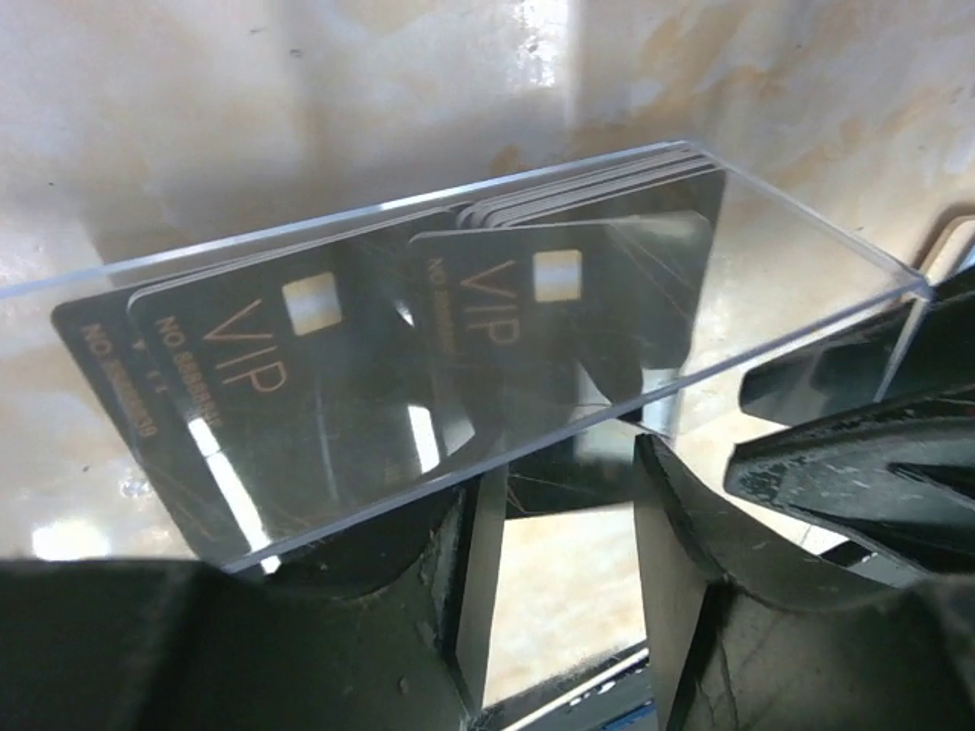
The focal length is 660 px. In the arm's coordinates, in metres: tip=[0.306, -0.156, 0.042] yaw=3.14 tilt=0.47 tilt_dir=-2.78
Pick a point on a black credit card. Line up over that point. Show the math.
Black credit card: pixel (278, 335)
Spot straight below the gripper: (516, 374)
Error right in the picture ≈ -0.049 m
Error up in the picture ≈ 0.044 m
Picture right, in the arm's axes = (cos(yaw), sin(yaw)) = (cos(3.14), sin(3.14)) = (-1.000, 0.002)
Picture up, in the arm's axes = (-sin(yaw), cos(yaw)) = (-0.002, -1.000)
Move = error right × picture right + error up × picture up = -0.049 × (-1.000, 0.002) + 0.044 × (-0.002, -1.000) = (0.049, -0.044) m
Target = tip + move = (0.306, -0.156) + (0.049, -0.044) = (0.355, -0.200) m
Length of the move = √(0.049² + (-0.044)²) = 0.066 m
Lined up already (within 0.02 m)? 0.066 ≥ 0.02, so no
